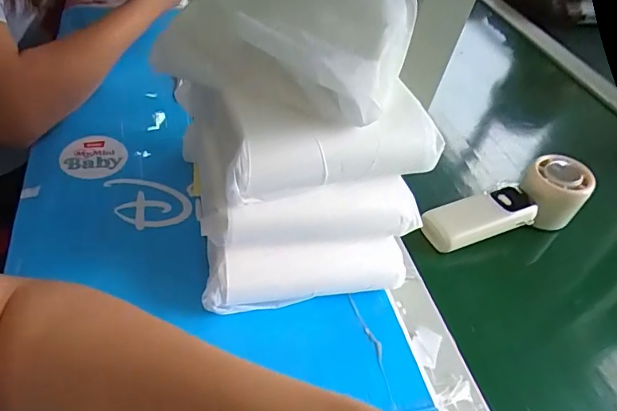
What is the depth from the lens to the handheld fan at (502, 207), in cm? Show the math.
Edge pixels: (434, 248), (592, 172)
True size across the view ~ 16.8 cm
Size in the image = sqrt((592 - 434)**2 + (248 - 172)**2) = 175 px
Focal length ~ 470 px
Distance from the camera = focal length * true size / size in the image = 470 * 16.8 / 175 = 45.1 cm
